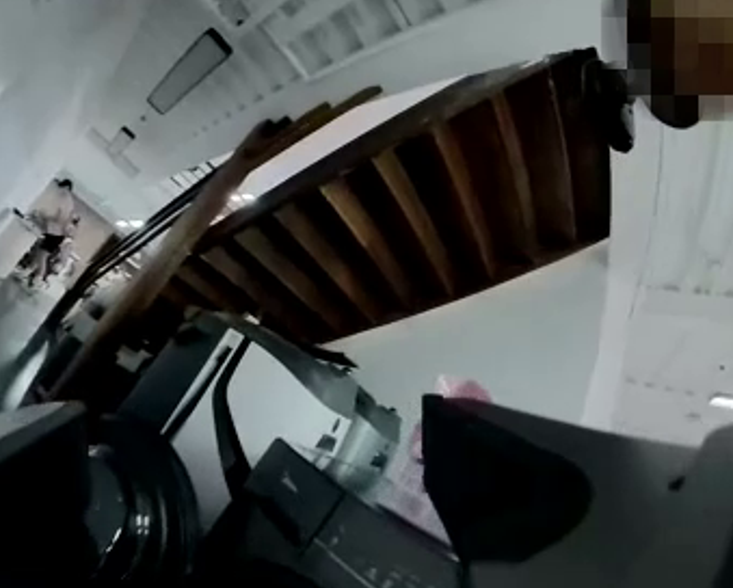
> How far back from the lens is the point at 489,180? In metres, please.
The estimated depth of the point at 489,180 from the camera is 1.633 m.
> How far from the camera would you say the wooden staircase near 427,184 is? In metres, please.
The wooden staircase near 427,184 lies at roughly 1.651 m from the camera.
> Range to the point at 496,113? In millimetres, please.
The distance between the lens and the point at 496,113 is 1283 mm.
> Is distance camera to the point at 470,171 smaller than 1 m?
No
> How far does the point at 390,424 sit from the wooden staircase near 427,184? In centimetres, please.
The point at 390,424 lies at a distance from the wooden staircase near 427,184 of about 121.5 cm.
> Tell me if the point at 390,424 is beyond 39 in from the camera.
Yes
